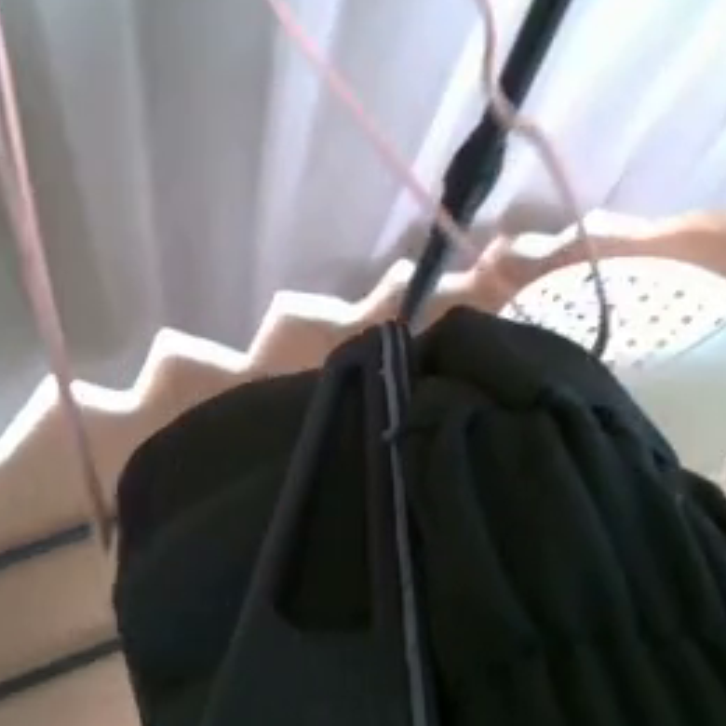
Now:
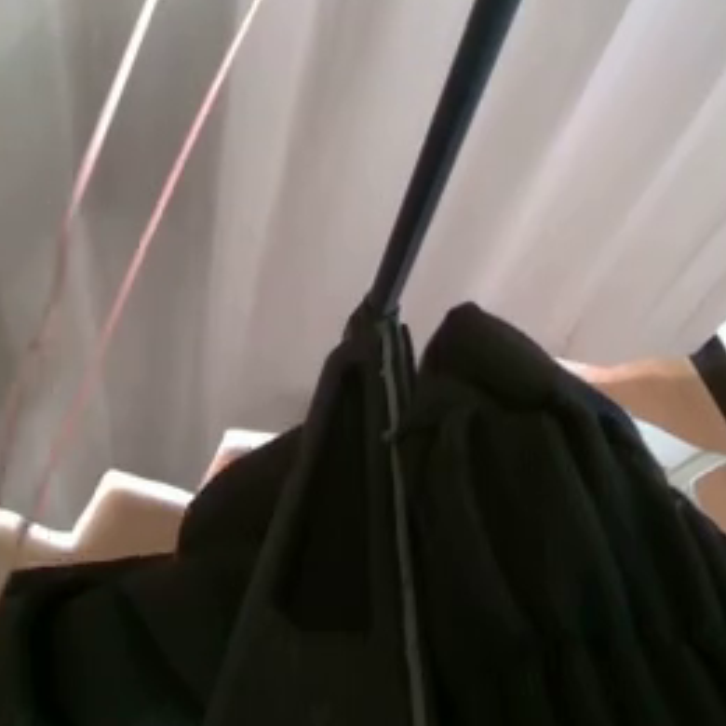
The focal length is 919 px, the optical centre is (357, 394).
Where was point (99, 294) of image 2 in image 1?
[157, 162]
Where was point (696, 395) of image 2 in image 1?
out of view
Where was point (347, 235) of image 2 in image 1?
[403, 86]
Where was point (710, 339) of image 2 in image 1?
out of view
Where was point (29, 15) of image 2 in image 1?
out of view
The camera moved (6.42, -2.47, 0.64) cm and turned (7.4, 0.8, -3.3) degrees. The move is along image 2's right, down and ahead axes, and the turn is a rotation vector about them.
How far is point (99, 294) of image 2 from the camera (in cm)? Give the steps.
Same point in image 1: (157, 162)
Lens distortion: small
With the camera's turn undone = (157, 162) rotated by (-7.4, -0.8, 3.3) degrees = (159, 273)
Disparity in x = 159 - 99 = 60 px
Pixels from centre = 159 - 357 = -198 px
Depth = (focal length * move right - pixels from centre * move ahead) / disparity = (919 * 6.42 - (-198) * 0.64) / 60 = (5899.98 - (-126.72)) / 60 = 6026.7 / 60 = 100.4 cm
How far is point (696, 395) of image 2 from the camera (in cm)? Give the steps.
Same point in image 1: out of view, so can't triangulate
Depth ≈ 175.0 cm
